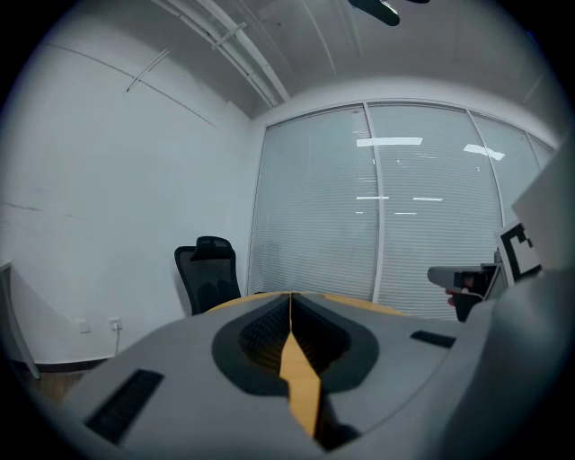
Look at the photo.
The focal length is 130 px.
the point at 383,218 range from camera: 796 millimeters
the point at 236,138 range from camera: 1366 millimeters
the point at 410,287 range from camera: 664 millimeters
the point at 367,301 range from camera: 786 millimeters
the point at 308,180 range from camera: 1097 millimeters
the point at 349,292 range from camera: 857 millimeters
